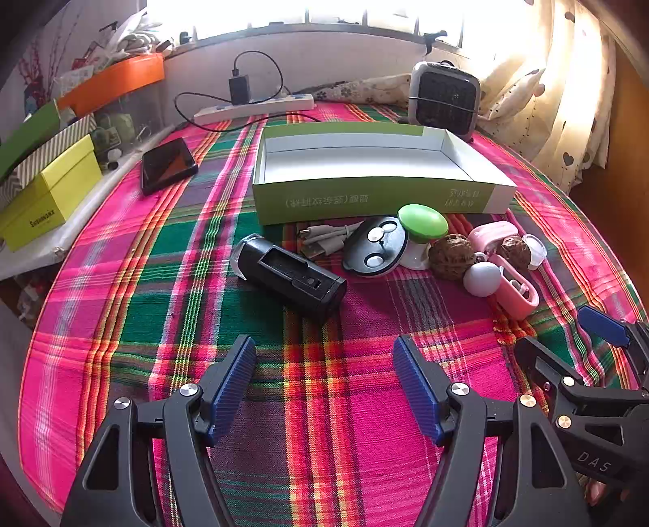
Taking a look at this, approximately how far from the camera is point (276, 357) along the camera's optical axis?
120 millimetres

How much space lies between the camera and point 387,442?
92 millimetres

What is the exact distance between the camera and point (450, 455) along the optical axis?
0.152ft

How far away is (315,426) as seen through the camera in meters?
0.10

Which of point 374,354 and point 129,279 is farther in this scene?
point 129,279

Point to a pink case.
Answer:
(513, 290)

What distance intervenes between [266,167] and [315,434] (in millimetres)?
245

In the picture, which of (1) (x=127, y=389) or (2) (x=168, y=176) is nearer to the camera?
(1) (x=127, y=389)

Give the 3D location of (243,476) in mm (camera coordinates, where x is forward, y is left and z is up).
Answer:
(80, 36, -89)

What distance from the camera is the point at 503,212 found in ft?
0.66

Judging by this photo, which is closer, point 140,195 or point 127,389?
point 127,389

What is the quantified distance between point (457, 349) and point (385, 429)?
0.195ft

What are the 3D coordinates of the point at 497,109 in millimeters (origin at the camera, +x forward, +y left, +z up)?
(397, -422, 405)

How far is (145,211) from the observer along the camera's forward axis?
20.7 cm

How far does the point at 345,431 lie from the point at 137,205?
0.29 m

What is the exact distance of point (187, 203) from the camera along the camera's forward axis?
210 mm

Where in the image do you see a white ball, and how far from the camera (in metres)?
[482,279], 0.131 metres

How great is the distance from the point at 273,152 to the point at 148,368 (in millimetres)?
260

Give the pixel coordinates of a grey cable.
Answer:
[329,239]

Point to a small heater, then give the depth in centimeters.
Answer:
[444,99], 29.0 centimeters

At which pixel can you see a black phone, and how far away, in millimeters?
(167,164), 255 millimeters

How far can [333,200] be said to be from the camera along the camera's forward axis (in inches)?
6.88
